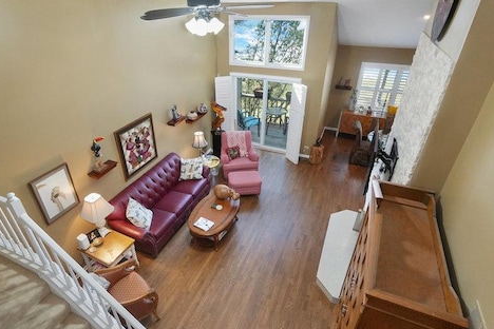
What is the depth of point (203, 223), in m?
4.449
